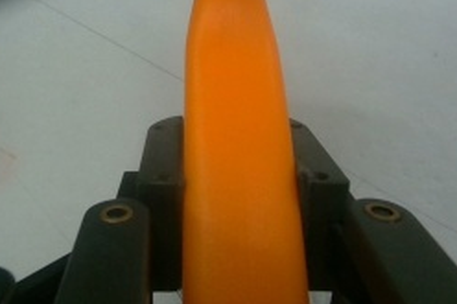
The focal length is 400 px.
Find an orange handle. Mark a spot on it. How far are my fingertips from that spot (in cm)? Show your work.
Where the fingertips would meet: at (220, 150), depth: about 11.2 cm
Orange handle: at (246, 268), depth: about 7.0 cm
Ahead = object depth - fingertip depth = 7.0 - 11.2 = -4.2 cm
Right of the fingertips: about 0.1 cm
Down from the fingertips: about 1.8 cm
Distance = sqrt(ahead^2 + right^2 + down^2) = sqrt((-4.2)^2 + 0.1^2 + 1.8^2) = 4.6 cm
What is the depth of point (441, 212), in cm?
13.1
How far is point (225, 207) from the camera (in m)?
0.076
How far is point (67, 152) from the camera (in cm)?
20.7
